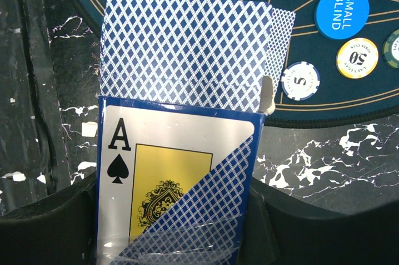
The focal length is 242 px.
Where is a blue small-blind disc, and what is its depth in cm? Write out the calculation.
Pixel: (341, 17)
Opposite edges: (315, 20), (367, 20)
Apparent size = 367 - 315 = 52 px
Real size ≈ 5.0 cm
Distance = focal length · real size / apparent size = 242 · 5.0 / 52 = 23.3 cm
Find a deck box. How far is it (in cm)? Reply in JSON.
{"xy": [175, 166], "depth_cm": 9.6}
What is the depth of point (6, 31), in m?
0.264
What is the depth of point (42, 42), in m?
0.265
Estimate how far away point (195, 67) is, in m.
0.090
